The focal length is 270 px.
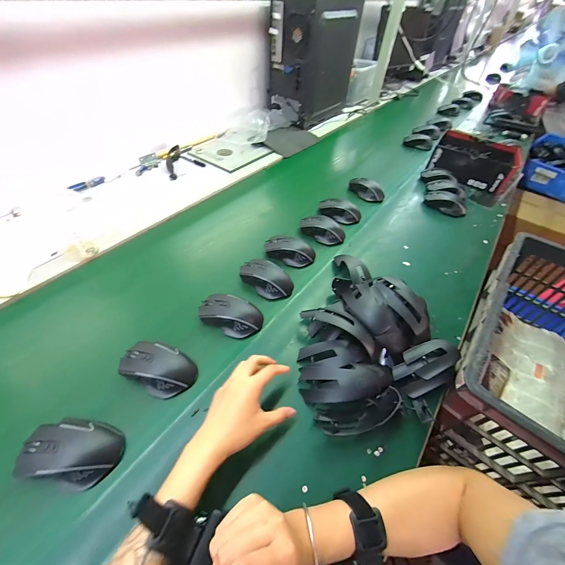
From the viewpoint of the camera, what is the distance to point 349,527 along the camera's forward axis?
0.279 m

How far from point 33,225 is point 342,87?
1181 mm

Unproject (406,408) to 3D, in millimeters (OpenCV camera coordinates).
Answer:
(184, 186, 406)

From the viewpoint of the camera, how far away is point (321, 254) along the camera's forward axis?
0.648m

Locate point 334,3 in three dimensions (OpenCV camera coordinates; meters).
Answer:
(0.184, -0.993, 0.976)

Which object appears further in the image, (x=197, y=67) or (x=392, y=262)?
(x=197, y=67)

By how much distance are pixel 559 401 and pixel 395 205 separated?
0.604m

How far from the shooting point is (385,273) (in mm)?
602

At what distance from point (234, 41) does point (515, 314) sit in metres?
1.214

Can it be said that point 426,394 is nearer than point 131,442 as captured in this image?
No

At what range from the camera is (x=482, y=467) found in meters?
0.498

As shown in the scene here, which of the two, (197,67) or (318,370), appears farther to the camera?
(197,67)

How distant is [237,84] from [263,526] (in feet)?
4.060

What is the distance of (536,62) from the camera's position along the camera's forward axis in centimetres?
151.6

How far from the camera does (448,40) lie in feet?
6.653

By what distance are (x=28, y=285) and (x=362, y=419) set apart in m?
0.650

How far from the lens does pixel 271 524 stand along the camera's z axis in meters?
0.225

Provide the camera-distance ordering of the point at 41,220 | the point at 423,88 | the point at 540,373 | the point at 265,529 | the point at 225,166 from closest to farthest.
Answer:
the point at 265,529 → the point at 540,373 → the point at 41,220 → the point at 225,166 → the point at 423,88

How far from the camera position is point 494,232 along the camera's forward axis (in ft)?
2.407

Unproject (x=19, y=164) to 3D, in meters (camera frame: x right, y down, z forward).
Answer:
(-0.660, -0.295, 0.689)

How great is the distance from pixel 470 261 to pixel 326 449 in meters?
0.577

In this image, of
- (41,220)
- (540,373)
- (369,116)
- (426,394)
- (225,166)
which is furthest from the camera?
(369,116)

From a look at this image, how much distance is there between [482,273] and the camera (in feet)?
2.109
